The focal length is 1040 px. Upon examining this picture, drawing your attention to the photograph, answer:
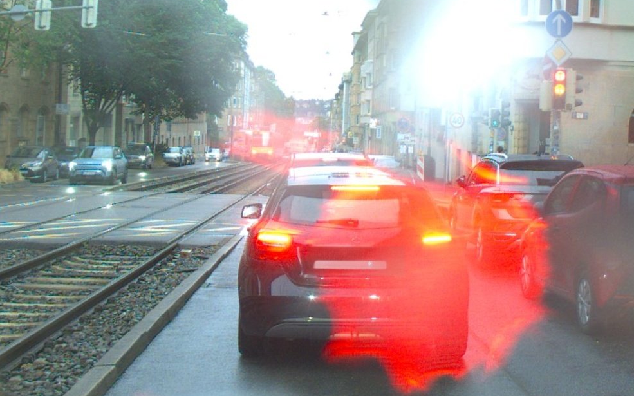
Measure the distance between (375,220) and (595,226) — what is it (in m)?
2.68

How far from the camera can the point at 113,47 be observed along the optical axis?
54.6 metres

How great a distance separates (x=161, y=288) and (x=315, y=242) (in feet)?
15.3

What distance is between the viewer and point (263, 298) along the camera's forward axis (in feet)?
24.7

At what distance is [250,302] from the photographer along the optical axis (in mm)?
7525

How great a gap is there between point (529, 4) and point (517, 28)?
35.5 inches

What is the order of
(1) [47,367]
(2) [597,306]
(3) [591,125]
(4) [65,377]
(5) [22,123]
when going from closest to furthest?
(4) [65,377] < (1) [47,367] < (2) [597,306] < (3) [591,125] < (5) [22,123]

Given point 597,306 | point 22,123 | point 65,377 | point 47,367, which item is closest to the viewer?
point 65,377

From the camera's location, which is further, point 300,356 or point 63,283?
point 63,283

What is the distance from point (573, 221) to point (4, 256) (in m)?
9.03

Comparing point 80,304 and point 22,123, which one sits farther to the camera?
point 22,123

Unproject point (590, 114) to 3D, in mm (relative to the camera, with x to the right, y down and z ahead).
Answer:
(9064, -2615, 34119)

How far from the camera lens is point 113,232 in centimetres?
1851

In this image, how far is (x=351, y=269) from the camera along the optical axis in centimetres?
759

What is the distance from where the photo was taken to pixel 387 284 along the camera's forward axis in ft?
24.6

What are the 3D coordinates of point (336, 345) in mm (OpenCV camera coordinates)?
(141, 1010, 7539)

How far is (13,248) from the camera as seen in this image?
16.1 metres

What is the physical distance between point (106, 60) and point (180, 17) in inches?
210

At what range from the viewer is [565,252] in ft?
33.0

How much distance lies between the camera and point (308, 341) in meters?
7.56

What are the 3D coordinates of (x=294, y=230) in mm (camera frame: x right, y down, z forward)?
(-163, 229, 7627)

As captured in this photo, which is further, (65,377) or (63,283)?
(63,283)

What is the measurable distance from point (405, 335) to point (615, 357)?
71.7 inches
